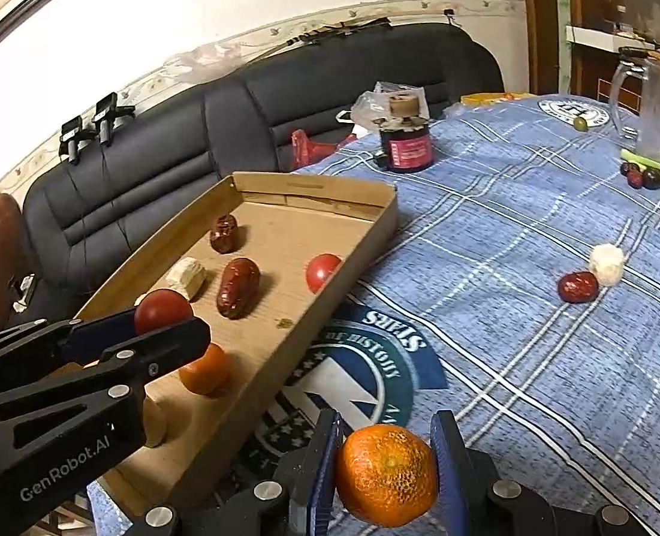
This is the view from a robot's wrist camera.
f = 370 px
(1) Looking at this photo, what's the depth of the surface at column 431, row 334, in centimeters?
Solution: ~22.6 cm
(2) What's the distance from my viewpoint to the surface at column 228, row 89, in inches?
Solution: ~42.3 in
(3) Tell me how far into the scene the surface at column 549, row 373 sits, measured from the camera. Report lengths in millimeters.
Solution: ~184 mm
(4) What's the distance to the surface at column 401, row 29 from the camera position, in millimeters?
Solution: ~1125 mm
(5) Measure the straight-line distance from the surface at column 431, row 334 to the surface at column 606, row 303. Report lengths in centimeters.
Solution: ~13.4 cm
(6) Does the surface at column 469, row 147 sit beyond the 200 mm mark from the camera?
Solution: Yes
